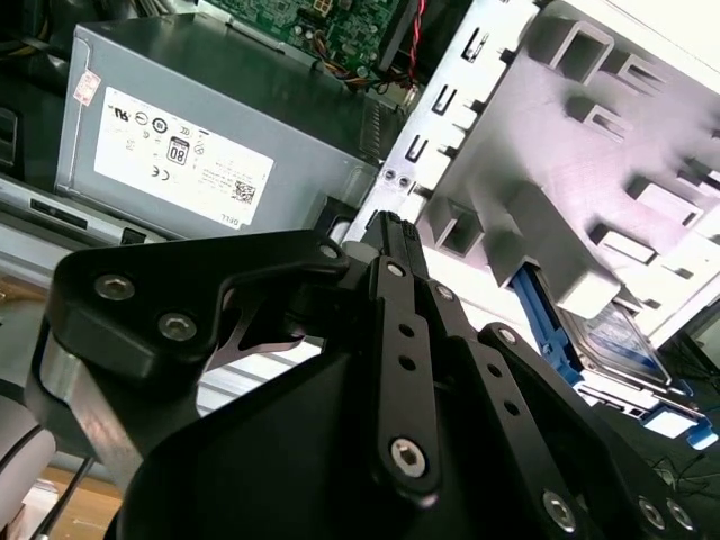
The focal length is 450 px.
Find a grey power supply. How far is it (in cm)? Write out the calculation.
Position in the image: (200, 134)
Edge pixels: (66, 109), (378, 150)
Apparent size = sqrt((378 - 66)^2 + (150 - 109)^2) = 315 px
Actual size: about 14.4 cm
Depth = focal length * actual size / apparent size = 450 * 14.4 / 315 = 20.6 cm
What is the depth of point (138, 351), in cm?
6.8
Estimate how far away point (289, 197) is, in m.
0.215
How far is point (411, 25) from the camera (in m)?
0.173
